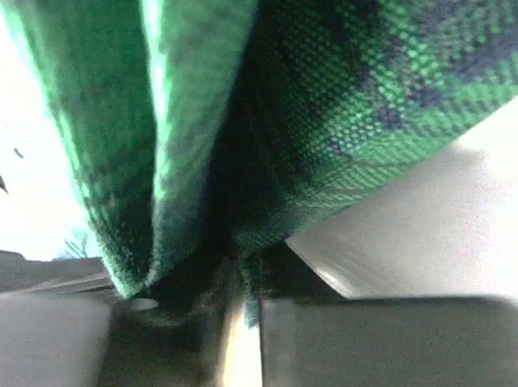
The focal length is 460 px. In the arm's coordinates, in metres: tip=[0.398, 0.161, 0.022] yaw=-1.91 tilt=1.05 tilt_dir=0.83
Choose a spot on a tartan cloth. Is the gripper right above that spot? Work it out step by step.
Tartan cloth: at (277, 50)
Going straight down, the gripper lands at: (251, 217)
Error right in the picture ≈ 0.041 m
Error up in the picture ≈ 0.067 m
Picture right, in the arm's axes = (cos(yaw), sin(yaw)) = (cos(-1.91), sin(-1.91)) = (-0.333, -0.943)
Picture up, in the arm's axes = (-sin(yaw), cos(yaw)) = (0.943, -0.333)
Move = error right × picture right + error up × picture up = 0.041 × (-0.333, -0.943) + 0.067 × (0.943, -0.333) = (0.050, -0.061) m
Target = tip + move = (0.398, 0.161) + (0.050, -0.061) = (0.448, 0.100) m
Distance to move = √(0.050² + (-0.061)²) = 0.079 m
Lined up (within 0.02 m)? 0.079 ≥ 0.02, so no
